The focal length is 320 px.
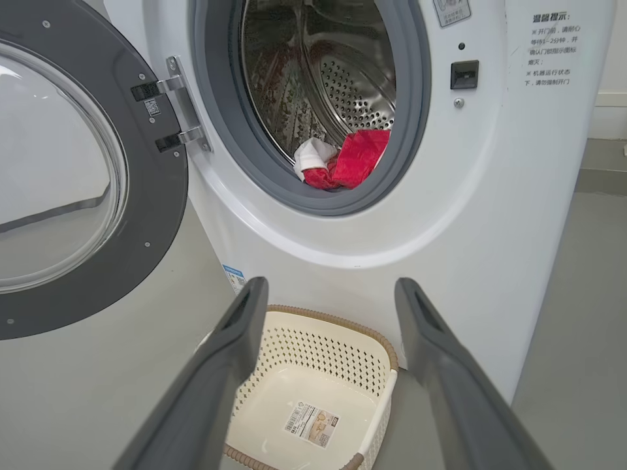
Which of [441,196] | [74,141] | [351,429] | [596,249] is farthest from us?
[596,249]

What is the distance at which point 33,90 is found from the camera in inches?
14.45

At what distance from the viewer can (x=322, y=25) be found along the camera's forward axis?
63.2 centimetres

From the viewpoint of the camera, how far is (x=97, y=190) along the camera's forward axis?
1.466 ft

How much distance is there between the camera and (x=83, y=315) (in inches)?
18.74

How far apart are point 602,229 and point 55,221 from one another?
1.054 meters

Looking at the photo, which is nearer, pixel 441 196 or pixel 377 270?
pixel 441 196

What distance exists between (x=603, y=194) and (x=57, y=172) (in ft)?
3.830

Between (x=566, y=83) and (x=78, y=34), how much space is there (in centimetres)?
49.8

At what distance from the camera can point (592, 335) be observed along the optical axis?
0.515 meters

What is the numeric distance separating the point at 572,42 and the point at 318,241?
0.362 m

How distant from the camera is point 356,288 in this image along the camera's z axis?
47.4 centimetres

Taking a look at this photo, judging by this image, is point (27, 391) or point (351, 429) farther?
point (27, 391)

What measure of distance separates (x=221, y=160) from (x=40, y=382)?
25.88 inches

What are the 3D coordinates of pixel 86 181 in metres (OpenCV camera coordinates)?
(-0.308, -0.073, 0.437)

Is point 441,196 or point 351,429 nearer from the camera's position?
point 441,196

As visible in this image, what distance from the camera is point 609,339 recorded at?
50.0 centimetres

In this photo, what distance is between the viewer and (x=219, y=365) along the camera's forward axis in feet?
0.236

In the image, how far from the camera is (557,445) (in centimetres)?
40.0

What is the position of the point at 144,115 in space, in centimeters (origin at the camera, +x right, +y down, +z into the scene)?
(-23.2, -16.4, 44.3)

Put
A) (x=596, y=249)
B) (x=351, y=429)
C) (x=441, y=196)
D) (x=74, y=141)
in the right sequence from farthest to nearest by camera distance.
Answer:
(x=596, y=249)
(x=351, y=429)
(x=74, y=141)
(x=441, y=196)

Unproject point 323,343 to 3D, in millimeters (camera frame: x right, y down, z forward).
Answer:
(17, 180, 535)

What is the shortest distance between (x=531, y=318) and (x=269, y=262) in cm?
40.1
